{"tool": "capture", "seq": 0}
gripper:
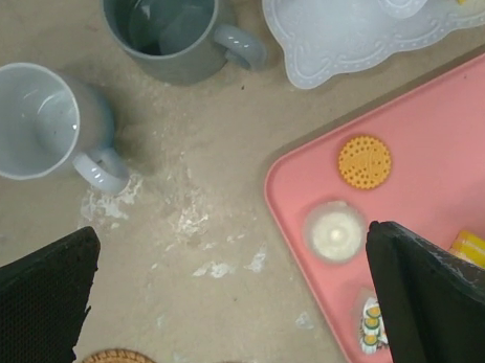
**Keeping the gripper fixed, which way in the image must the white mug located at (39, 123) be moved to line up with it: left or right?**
Right.

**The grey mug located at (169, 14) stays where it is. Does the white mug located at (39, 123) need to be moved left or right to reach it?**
Right.

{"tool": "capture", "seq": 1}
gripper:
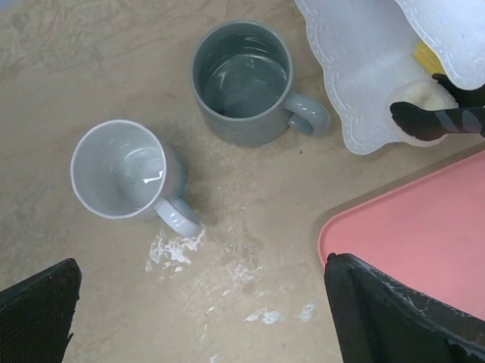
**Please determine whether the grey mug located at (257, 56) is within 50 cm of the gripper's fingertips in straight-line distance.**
Yes.

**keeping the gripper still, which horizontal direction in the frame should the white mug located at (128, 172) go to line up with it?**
Right.

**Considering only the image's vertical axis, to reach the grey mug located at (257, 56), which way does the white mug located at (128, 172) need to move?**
Up.

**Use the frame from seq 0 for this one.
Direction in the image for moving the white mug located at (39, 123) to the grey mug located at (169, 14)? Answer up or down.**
Up.

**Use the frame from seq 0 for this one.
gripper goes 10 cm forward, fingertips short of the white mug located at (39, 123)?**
Yes.

